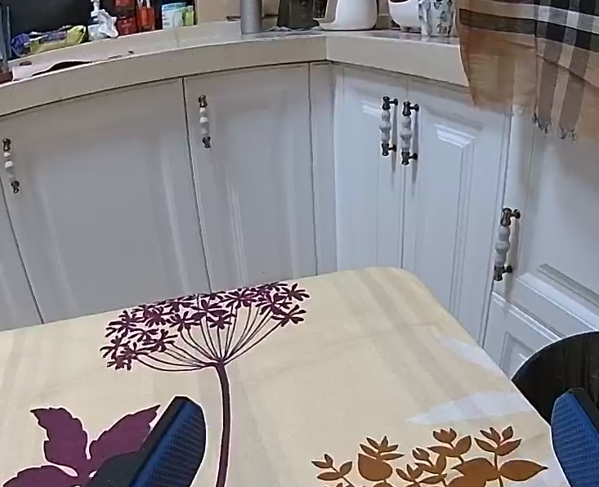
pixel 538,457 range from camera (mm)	240
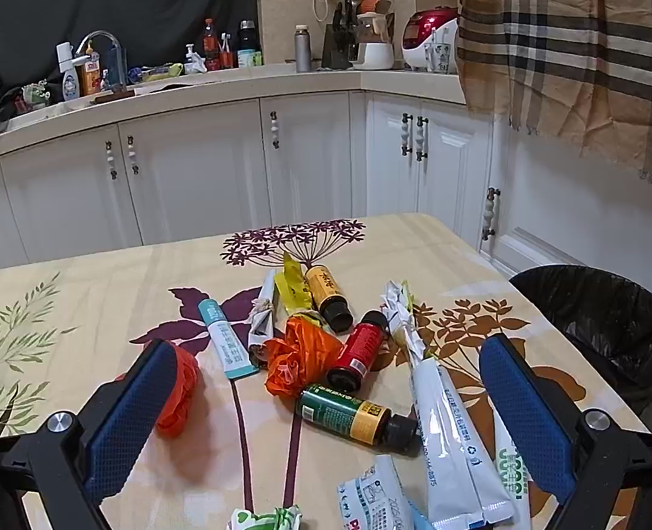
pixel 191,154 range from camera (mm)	1055
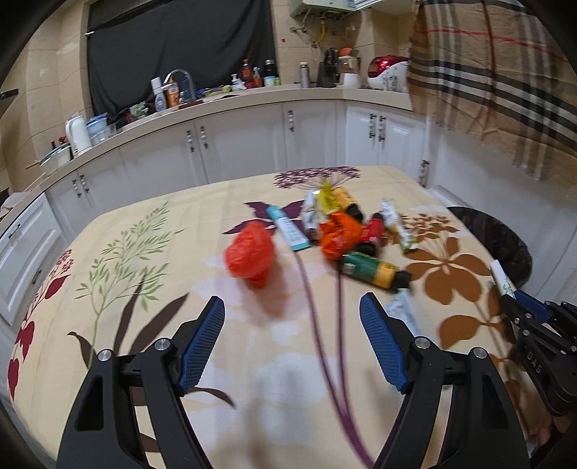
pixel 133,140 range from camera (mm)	819
